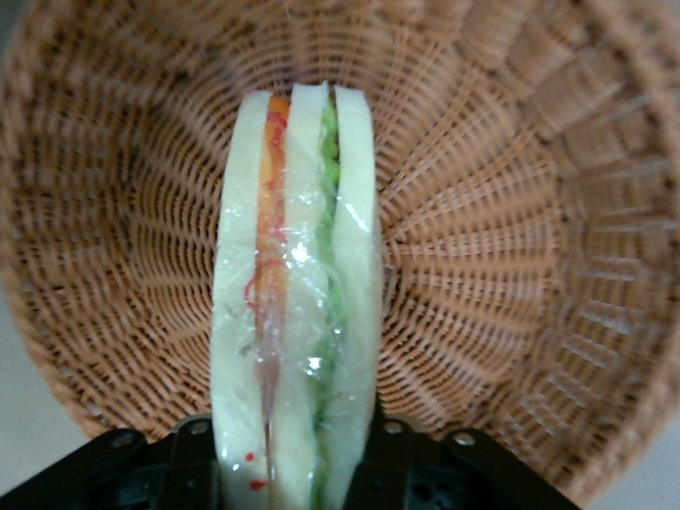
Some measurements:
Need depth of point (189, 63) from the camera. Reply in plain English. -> Estimated at 18.5 cm.
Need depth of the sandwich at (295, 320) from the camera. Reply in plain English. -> Estimated at 11.0 cm.
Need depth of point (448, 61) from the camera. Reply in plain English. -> Estimated at 17.0 cm.
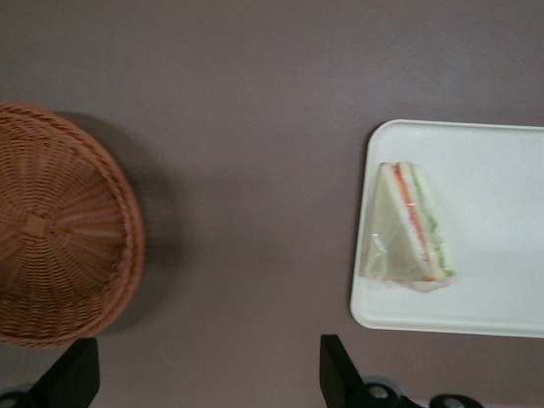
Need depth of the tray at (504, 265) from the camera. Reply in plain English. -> Estimated at 48.6 cm.
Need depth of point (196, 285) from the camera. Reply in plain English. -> Estimated at 49.6 cm.
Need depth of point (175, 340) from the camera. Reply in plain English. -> Estimated at 51.3 cm.
